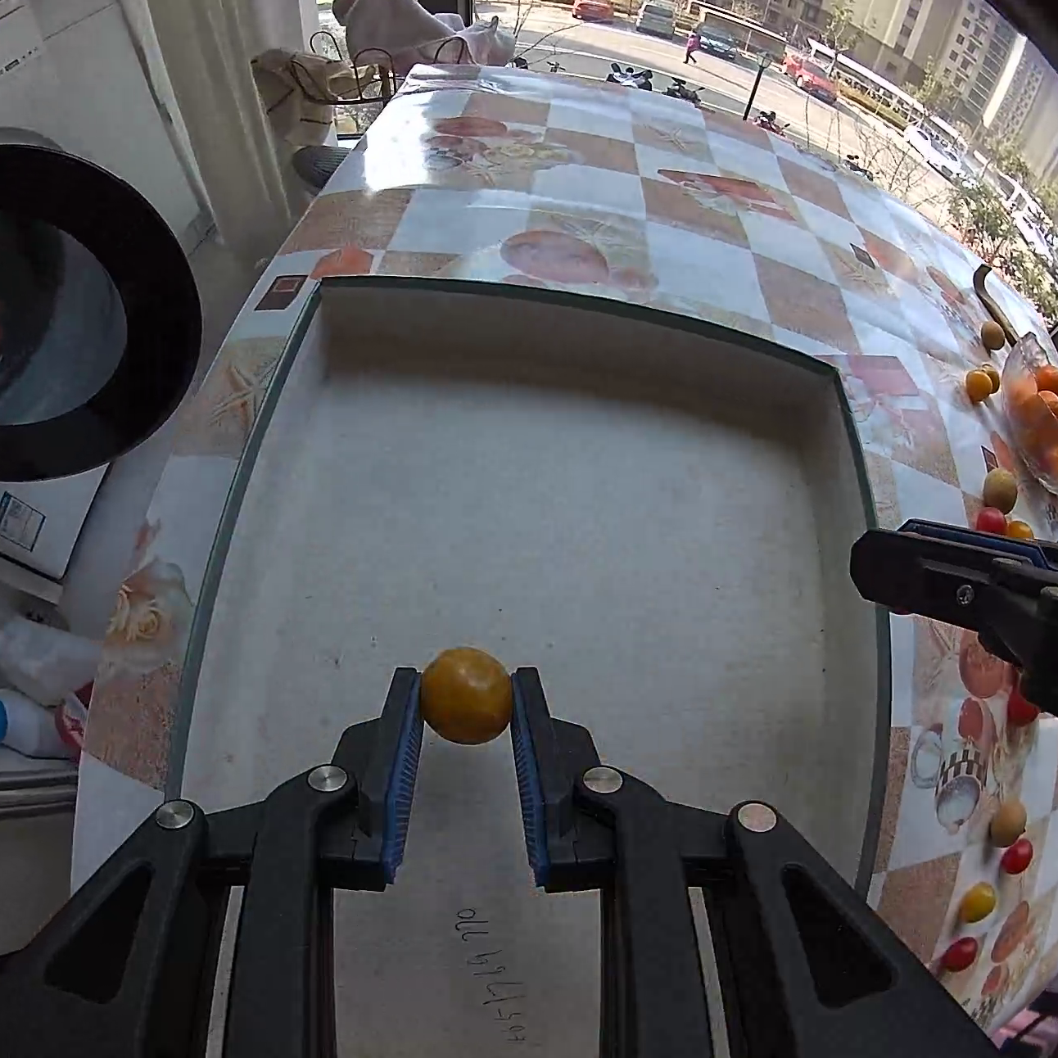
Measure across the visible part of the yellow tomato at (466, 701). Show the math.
Physical size: about 2.3 cm
Endpoints: (466, 647), (466, 745)
Apparent size = 745 - 647 = 98 px
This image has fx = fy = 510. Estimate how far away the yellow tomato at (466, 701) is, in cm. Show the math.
Distance = focal length * physical size / apparent size = 510 * 2.3 / 98 = 12.0 cm
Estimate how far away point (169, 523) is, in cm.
17.3
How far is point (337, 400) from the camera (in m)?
0.185
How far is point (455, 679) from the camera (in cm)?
11.3
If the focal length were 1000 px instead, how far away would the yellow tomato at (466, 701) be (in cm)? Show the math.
Distance = focal length * physical size / apparent size = 1000 * 2.3 / 98 = 23.5 cm
